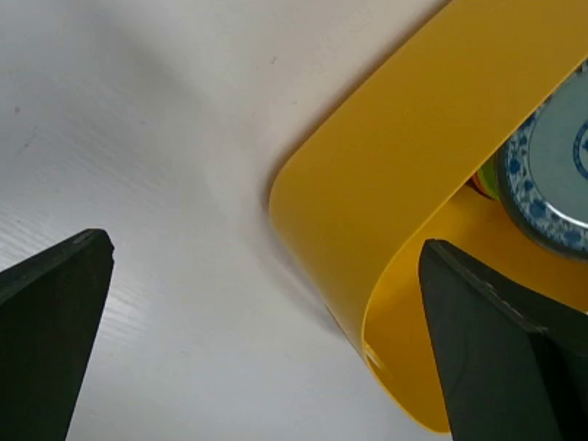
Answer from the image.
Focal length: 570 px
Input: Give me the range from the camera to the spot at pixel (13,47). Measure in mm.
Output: 233 millimetres or so.
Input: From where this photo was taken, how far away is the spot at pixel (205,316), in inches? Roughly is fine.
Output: About 15 inches.
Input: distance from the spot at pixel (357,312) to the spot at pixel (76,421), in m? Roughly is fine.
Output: Roughly 0.20 metres.
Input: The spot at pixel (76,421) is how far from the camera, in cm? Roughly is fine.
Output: Close to 35 centimetres.
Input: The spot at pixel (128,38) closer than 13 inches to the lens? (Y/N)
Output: Y
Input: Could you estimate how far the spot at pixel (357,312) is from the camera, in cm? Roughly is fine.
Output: It's about 27 centimetres away.
